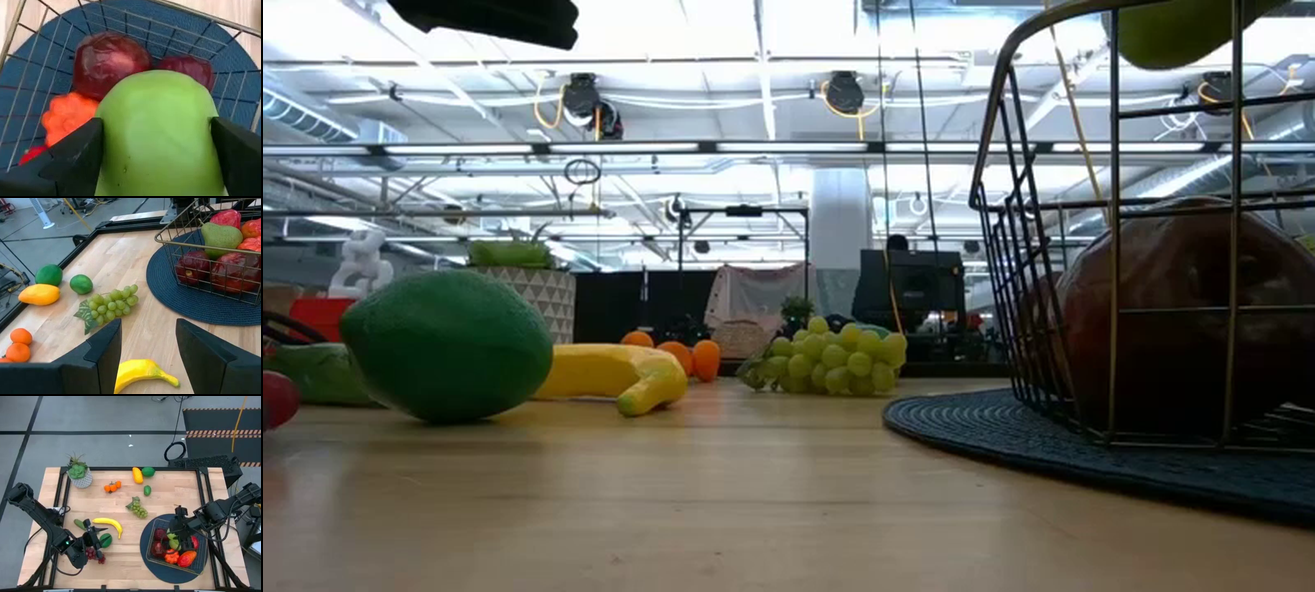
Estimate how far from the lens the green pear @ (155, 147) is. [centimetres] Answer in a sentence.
The green pear @ (155, 147) sits about 9.3 centimetres away.
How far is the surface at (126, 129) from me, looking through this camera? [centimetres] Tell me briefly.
Roughly 9.6 centimetres.
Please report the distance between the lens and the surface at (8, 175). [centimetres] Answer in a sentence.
The surface at (8, 175) sits about 6.1 centimetres away.
